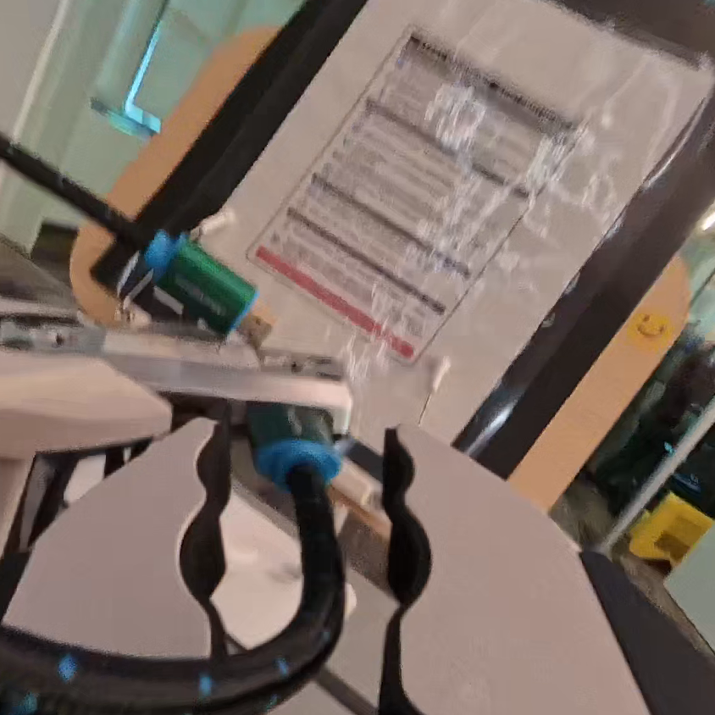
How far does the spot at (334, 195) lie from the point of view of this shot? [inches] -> 17.5 in
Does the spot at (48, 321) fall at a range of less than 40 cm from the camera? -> yes
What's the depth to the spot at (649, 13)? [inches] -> 20.4 in
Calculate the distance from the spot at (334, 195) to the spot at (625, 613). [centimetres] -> 38.7 cm
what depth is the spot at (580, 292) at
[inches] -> 16.2 in
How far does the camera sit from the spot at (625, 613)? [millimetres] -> 82 mm
